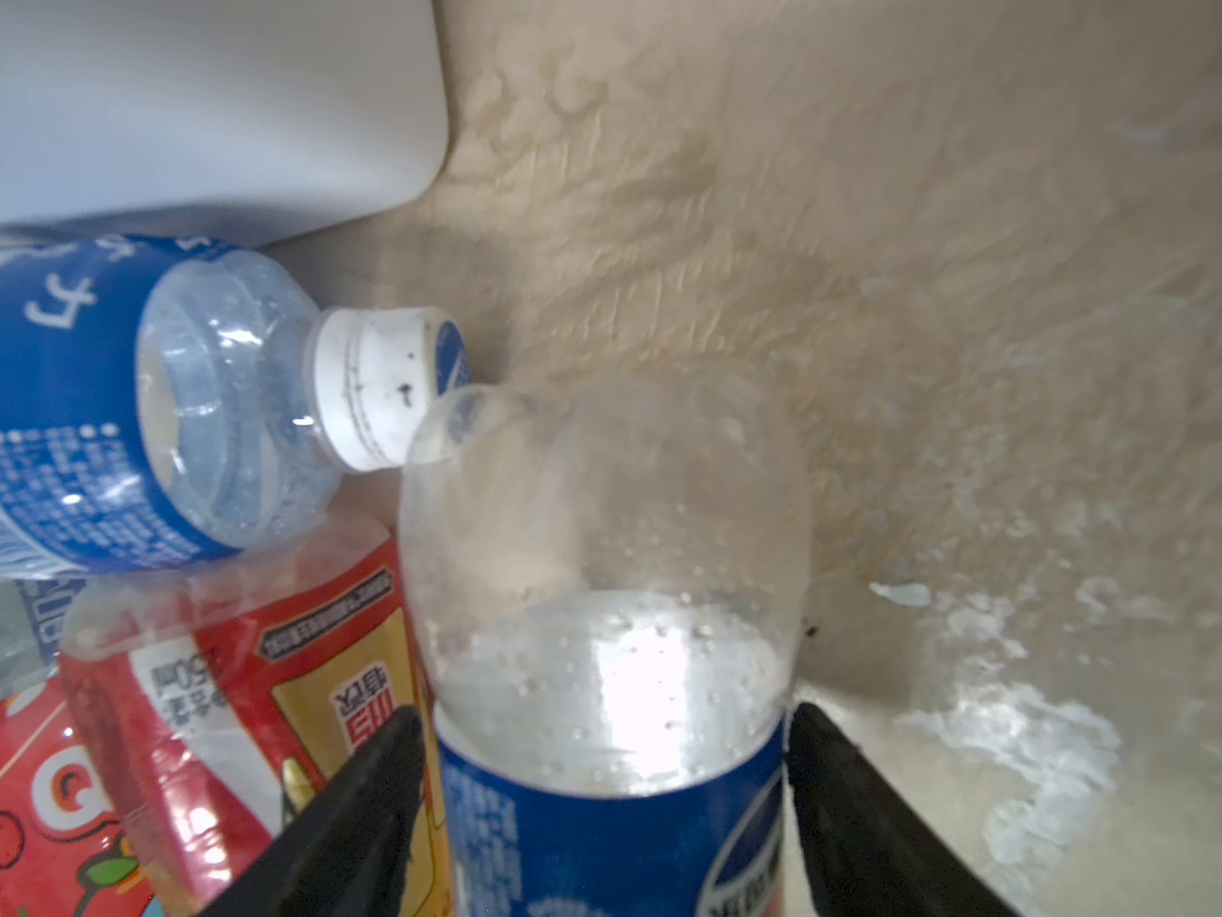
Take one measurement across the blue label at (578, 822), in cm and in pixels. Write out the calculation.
Actual size ~ 4.8 cm
Opposite edges: (448, 823), (780, 821)
Size in the image = sqrt((780 - 448)**2 + (823 - 821)**2) = 332 px
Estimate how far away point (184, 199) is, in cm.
9.1
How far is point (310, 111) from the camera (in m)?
0.08
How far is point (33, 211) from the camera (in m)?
0.09
